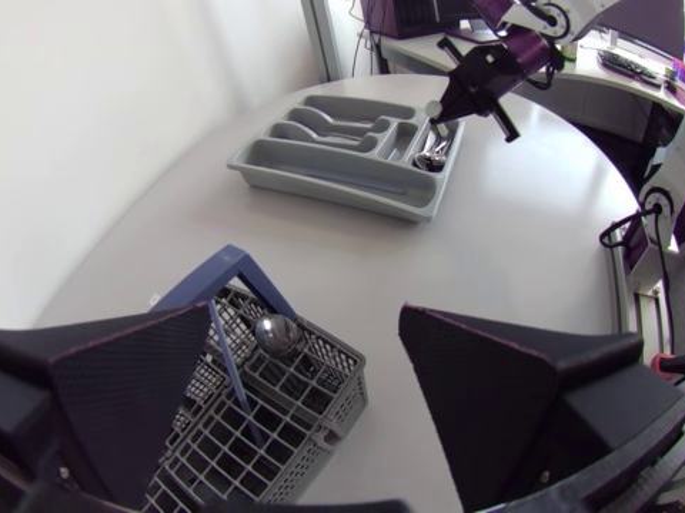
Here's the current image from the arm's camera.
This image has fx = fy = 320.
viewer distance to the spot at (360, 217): 47 cm
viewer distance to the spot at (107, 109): 48 cm
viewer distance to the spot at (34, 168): 37 cm
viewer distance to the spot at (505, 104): 63 cm
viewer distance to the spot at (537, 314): 33 cm
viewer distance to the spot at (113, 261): 49 cm
